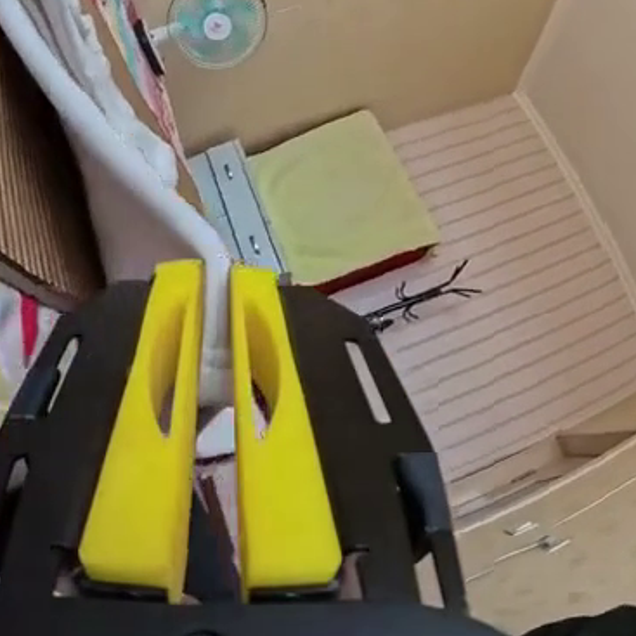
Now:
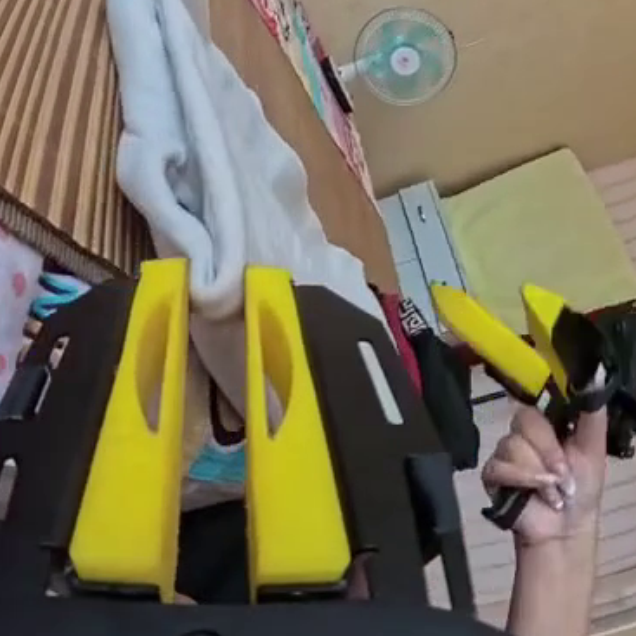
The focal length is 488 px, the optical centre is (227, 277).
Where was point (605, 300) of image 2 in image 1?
[403, 246]
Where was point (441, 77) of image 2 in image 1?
[250, 42]
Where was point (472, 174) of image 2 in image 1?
[276, 133]
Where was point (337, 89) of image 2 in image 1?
[149, 51]
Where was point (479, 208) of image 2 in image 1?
[284, 166]
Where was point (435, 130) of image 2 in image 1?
[242, 91]
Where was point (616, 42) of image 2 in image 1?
[420, 14]
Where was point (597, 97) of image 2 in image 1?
[398, 63]
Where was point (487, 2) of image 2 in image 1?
out of view
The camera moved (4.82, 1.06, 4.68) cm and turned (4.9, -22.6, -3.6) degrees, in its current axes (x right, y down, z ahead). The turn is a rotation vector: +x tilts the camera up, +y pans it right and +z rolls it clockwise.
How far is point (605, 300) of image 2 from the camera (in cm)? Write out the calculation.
In image 1: (403, 246)
Lens distortion: too large to triangulate
Estimated depth ≈ 246.2 cm
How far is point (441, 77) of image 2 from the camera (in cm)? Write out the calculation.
In image 1: (250, 42)
Lens distortion: too large to triangulate
Estimated depth ≈ 202.4 cm
